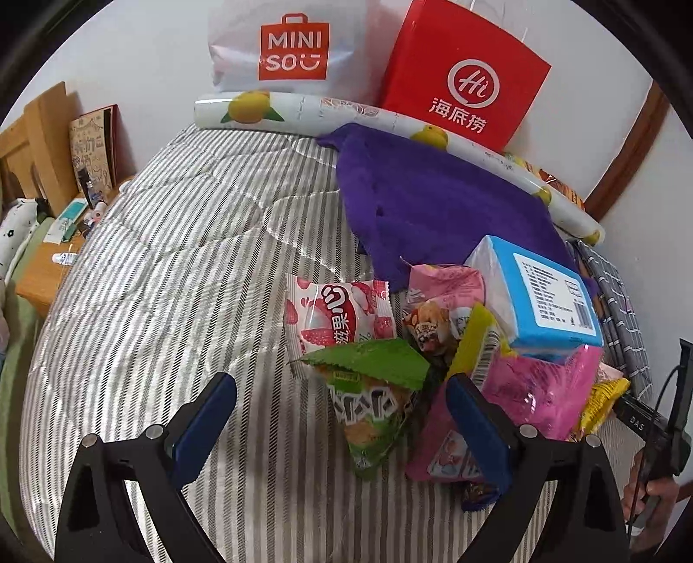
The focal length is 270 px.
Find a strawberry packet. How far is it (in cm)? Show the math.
Location: (323, 315)
Edge pixels: (284, 325), (394, 331)
Apparent span = √((394 − 284)² + (331 − 325)²) = 110 px
Actual span ≈ 6.9 cm
Distance from the camera = focal length × actual span ÷ apparent span = 270 × 6.9 ÷ 110 = 16.9 cm
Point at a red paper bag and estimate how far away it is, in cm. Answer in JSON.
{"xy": [465, 98], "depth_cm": 27.8}
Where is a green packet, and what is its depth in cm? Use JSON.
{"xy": [374, 380], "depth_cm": 10.4}
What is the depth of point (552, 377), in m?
0.096
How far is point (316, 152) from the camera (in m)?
0.296
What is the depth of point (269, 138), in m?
0.297
